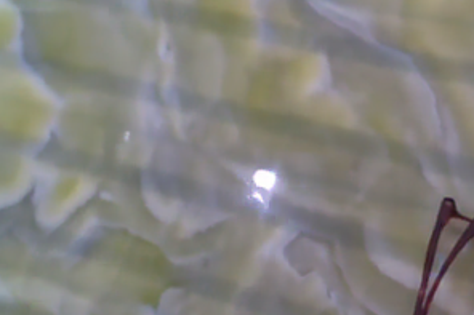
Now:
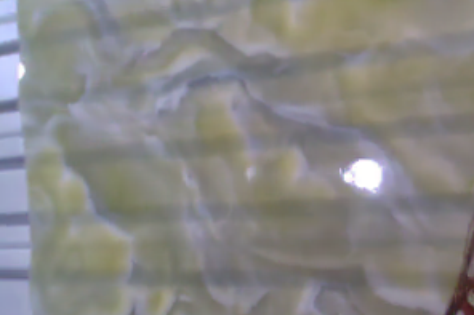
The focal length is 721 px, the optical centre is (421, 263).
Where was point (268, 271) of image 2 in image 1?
[234, 193]
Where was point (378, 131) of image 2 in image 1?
[436, 67]
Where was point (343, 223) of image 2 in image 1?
[354, 162]
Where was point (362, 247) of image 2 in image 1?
[370, 198]
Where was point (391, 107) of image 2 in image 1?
[461, 45]
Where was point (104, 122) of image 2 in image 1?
out of view
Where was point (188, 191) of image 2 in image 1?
[158, 66]
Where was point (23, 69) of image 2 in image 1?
out of view
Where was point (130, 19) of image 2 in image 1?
out of view
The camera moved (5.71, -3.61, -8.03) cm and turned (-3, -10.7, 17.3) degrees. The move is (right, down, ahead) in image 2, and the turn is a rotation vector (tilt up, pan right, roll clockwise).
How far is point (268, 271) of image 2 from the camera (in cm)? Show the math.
Match in image 1: (234, 193)
Lens distortion: small
Corrected for the turn = (234, 193) rotated by (3, 10.7, -17.3) degrees = (353, 195)
Shift in x = 353 − 268 = 85 px
Pixels from centre = 353 − 421 = -68 px
Depth = (focal length × move right − pixels from centre × move ahead) ÷ shift = (721 × 5.71 − (-68) × (-8.03)) ÷ 85 = (4116.91 − 546.04) ÷ 85 = 3570.87 ÷ 85 = 42.0 cm
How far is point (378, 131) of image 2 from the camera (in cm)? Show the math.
Match in image 1: (436, 67)
Lens distortion: small
Corrected for the turn = (436, 67) rotated by (3, 10.7, -17.3) degrees = (505, 7)
Shift in x = 505 − 378 = 127 px
Pixels from centre = 505 − 421 = 84 px
Depth = (focal length × move right − pixels from centre × move ahead) ÷ shift = (721 × 5.71 − 84 × (-8.03)) ÷ 127 = (4116.91 − (-674.52)) ÷ 127 = 4791.43 ÷ 127 = 37.7 cm
